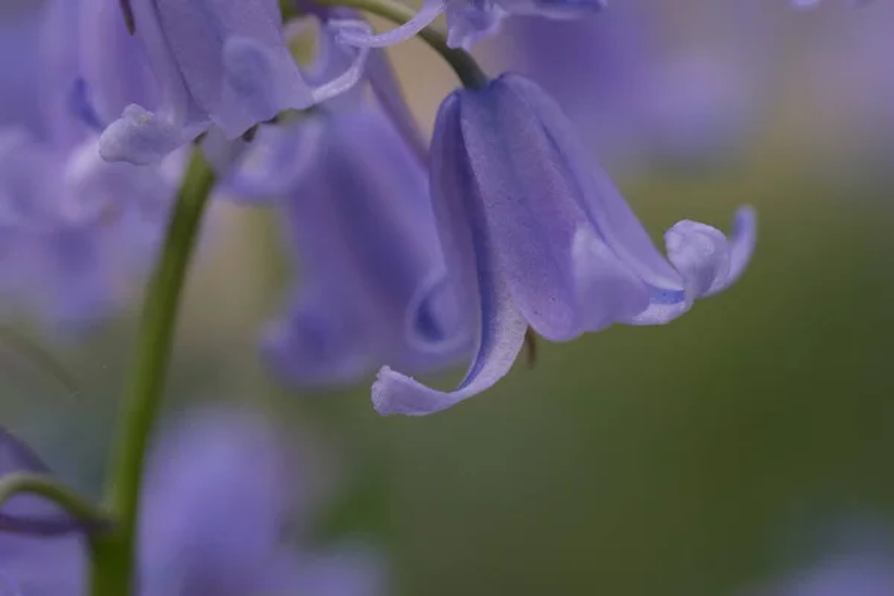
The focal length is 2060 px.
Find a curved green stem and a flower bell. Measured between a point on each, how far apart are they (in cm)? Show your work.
Curved green stem: pixel (151, 382), depth ≈ 10.4 cm
Flower bell: pixel (546, 239), depth ≈ 9.8 cm
Difference in the image plane ≈ 2.1 cm
Depth difference = 10.4 - 9.8 = 0.6 cm
Distance = √(difference in the image plane² + depth difference²) = √(2.1² + 0.6²) = 2.2 cm
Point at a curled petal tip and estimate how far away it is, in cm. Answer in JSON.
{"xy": [140, 137], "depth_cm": 9.0}
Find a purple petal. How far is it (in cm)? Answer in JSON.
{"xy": [468, 282], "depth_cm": 10.0}
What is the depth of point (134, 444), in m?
0.103
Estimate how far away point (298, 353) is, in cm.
12.4
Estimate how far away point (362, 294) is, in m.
0.124
